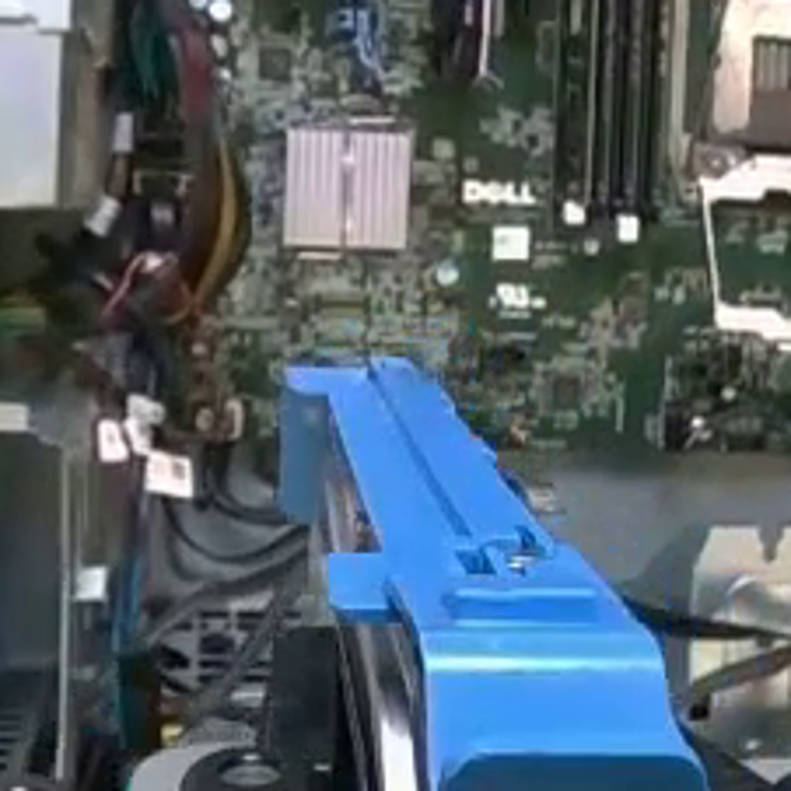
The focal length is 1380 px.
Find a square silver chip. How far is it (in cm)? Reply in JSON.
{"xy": [348, 173], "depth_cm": 48.4}
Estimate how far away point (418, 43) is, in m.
0.49
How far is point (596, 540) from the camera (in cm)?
51.1
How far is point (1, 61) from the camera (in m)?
0.34
